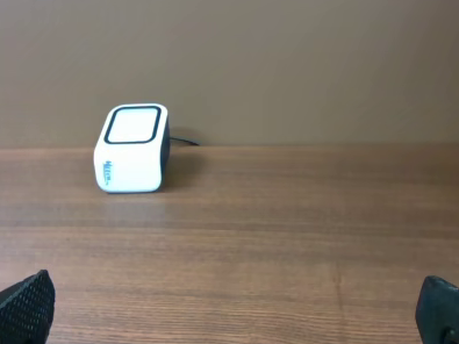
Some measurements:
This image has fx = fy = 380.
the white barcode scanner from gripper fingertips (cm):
42.4
